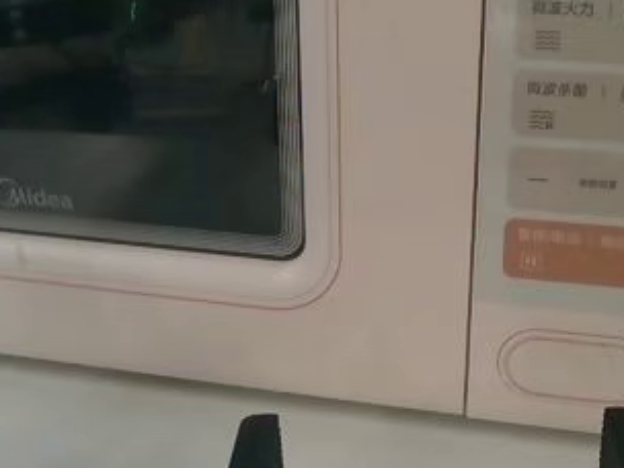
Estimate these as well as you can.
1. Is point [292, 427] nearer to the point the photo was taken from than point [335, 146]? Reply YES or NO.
NO
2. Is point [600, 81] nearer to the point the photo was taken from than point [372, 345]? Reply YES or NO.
YES
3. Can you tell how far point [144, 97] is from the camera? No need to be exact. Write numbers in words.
Thirty centimetres
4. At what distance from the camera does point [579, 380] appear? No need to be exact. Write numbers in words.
Twenty-nine centimetres
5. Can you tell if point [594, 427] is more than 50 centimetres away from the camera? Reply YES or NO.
NO
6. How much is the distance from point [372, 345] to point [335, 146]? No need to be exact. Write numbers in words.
Eight centimetres
